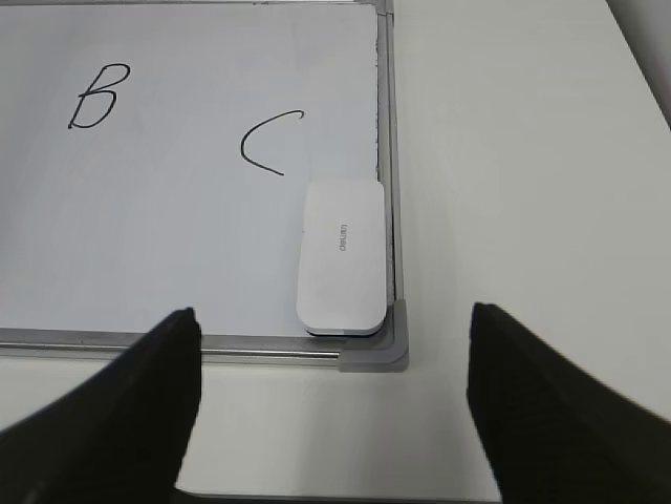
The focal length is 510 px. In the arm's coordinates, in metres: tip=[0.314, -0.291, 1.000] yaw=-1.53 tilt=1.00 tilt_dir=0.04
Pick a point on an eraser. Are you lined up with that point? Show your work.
Eraser: at (341, 255)
Where the gripper would land, going straight down: (330, 479)
Error right in the picture ≈ 0.010 m
Error up in the picture ≈ 0.140 m
Picture right, in the arm's axes = (cos(yaw), sin(yaw)) = (cos(-1.53), sin(-1.53)) = (0.041, -0.999)
Picture up, in the arm's axes = (-sin(yaw), cos(yaw)) = (0.999, 0.041)
Move = error right × picture right + error up × picture up = 0.010 × (0.041, -0.999) + 0.140 × (0.999, 0.041) = (0.140, -0.004) m
Target = tip + move = (0.314, -0.291) + (0.140, -0.004) = (0.454, -0.295) m
Distance to move = √(0.140² + (-0.004)²) = 0.140 m
Lined up (within 0.02 m)? 0.140 ≥ 0.02, so no
